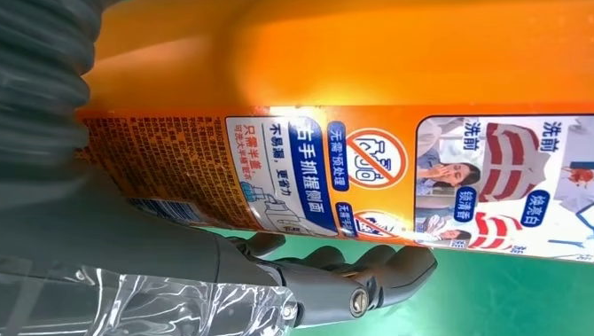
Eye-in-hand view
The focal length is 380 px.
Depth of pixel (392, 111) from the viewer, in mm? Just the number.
95
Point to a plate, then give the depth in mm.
plate not visible
